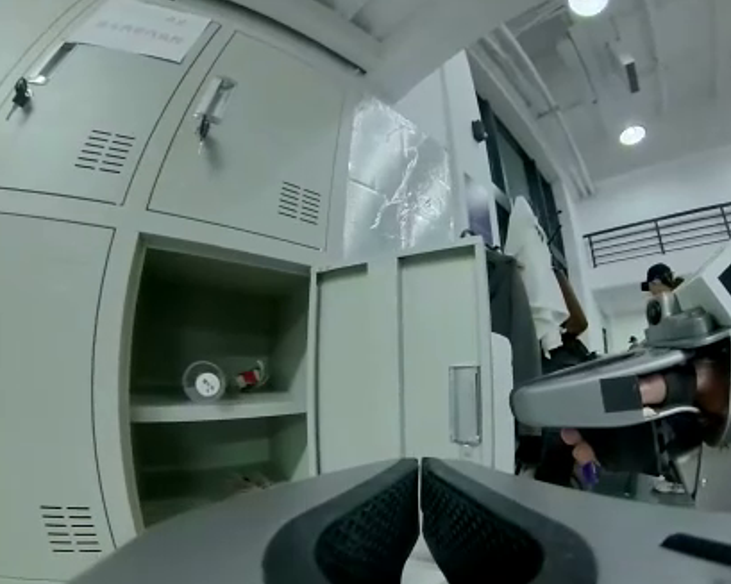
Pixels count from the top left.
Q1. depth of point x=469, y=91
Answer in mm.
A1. 2302 mm

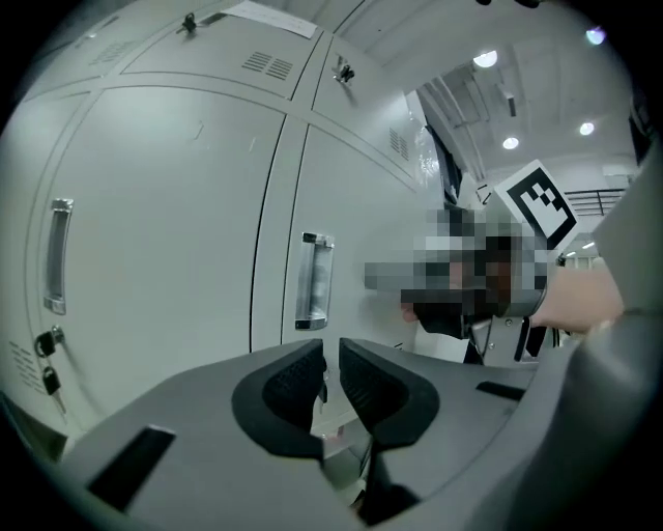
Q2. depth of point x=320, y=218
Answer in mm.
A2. 180 mm

